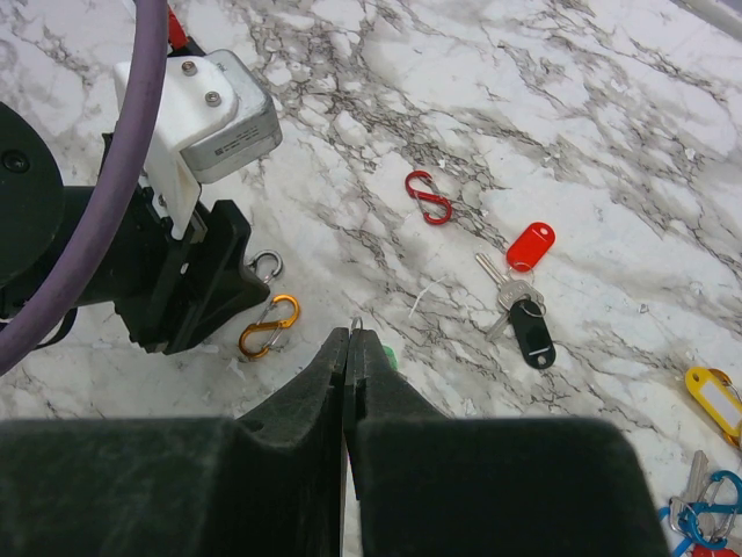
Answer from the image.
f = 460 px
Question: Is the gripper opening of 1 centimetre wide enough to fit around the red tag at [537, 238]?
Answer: No

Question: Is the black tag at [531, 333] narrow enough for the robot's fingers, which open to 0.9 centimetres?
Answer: No

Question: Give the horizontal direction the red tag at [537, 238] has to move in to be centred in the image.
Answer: left

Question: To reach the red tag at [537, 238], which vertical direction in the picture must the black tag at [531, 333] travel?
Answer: up

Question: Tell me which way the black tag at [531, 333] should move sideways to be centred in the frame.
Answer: left

